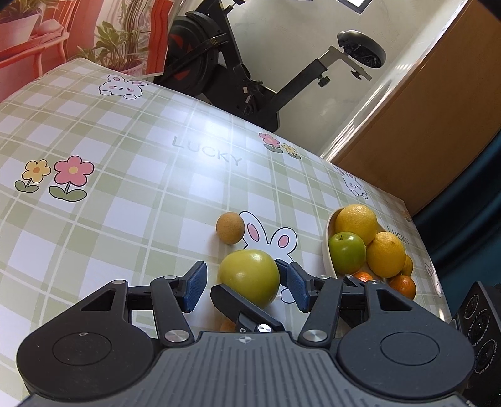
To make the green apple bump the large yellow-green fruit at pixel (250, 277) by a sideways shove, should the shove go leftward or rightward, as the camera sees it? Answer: leftward
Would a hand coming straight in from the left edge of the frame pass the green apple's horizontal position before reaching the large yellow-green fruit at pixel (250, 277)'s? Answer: no
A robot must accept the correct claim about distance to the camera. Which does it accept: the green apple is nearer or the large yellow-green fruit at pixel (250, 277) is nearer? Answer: the large yellow-green fruit is nearer
